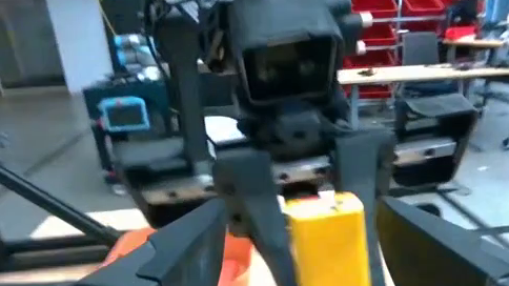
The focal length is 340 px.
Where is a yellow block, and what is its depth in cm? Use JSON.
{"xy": [326, 219], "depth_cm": 11.2}
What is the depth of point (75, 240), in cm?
62.9
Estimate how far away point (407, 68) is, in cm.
366.0
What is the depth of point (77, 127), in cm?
429.1
